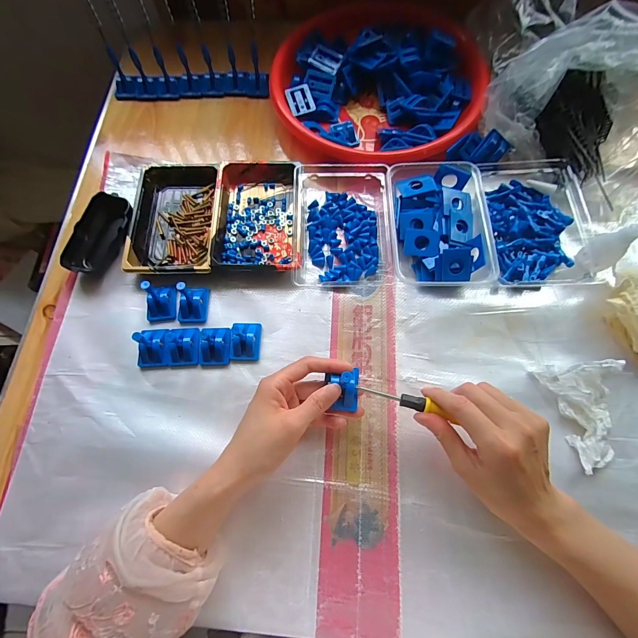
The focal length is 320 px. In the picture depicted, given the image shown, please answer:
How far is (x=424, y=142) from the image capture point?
0.44 metres

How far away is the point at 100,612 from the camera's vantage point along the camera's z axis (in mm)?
215

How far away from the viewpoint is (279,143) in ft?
1.59

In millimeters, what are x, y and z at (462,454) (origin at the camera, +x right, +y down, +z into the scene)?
(124, 119, 276)

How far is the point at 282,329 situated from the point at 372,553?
0.24 metres

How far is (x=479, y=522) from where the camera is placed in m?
0.30

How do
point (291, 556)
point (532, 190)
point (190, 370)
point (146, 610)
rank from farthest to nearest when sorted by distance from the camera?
1. point (532, 190)
2. point (190, 370)
3. point (291, 556)
4. point (146, 610)

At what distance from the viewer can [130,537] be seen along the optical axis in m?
0.24

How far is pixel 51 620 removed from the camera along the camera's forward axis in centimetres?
22.3

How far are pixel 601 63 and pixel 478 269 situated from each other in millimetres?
268

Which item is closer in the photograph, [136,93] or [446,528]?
[446,528]

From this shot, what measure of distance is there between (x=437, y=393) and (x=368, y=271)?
17.5cm

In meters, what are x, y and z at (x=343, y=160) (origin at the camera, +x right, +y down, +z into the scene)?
(0.032, -0.214, 0.452)

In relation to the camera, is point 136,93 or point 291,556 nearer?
point 291,556

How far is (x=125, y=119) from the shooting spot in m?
0.51

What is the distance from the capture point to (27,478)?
1.040 feet

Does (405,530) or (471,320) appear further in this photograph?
(471,320)

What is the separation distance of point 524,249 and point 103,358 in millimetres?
522

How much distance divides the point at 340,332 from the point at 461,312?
5.70 inches

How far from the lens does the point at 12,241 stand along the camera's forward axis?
900mm

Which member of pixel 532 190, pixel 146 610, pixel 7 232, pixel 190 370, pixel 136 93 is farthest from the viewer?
pixel 7 232

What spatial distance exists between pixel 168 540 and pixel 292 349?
0.21m

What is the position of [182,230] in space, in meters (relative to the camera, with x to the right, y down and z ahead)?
(-0.179, -0.114, 0.419)
